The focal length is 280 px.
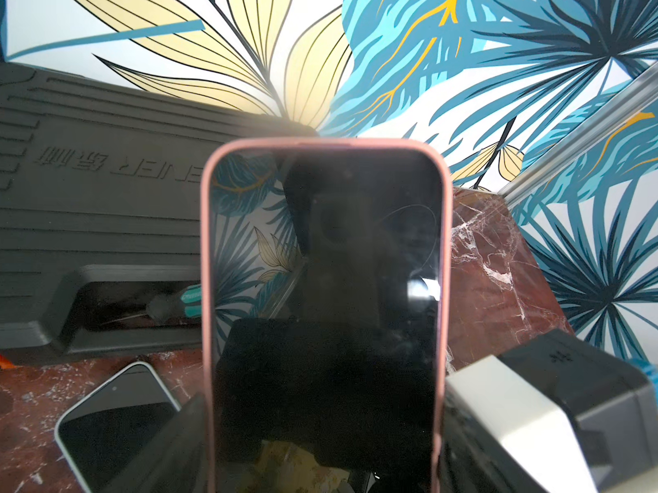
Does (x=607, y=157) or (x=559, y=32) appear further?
(x=607, y=157)

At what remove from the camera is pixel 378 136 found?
0.483m

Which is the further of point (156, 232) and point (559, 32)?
point (559, 32)

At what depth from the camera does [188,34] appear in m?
0.309

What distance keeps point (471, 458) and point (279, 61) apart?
0.404 meters

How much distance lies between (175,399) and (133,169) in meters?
0.209

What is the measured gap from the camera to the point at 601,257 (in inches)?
21.03

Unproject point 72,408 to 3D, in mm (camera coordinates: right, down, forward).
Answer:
(-209, 124, 218)

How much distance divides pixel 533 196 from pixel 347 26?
56.6cm

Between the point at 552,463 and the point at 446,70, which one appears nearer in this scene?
the point at 552,463

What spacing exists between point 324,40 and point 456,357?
42.9 cm

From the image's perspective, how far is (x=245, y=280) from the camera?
0.266 ft

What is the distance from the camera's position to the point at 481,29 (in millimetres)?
372

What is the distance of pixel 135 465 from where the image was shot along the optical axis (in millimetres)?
63

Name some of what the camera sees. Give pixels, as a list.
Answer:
- phone [325, 278]

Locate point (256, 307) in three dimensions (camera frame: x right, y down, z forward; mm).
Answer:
(-22, 17, 81)

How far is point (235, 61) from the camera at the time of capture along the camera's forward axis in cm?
34.0

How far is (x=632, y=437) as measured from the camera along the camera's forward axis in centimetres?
7.6
